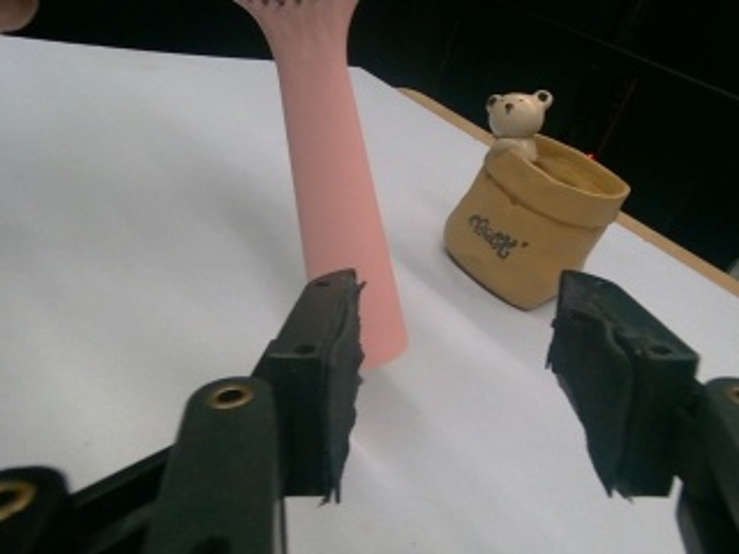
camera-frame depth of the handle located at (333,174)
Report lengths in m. 0.184 metres.
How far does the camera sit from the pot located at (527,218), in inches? 9.9 inches.
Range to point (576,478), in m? 0.191 metres.
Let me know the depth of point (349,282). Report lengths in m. 0.104 metres.
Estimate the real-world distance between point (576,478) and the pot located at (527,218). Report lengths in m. 0.126 metres.
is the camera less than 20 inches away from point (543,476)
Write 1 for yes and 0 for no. 1
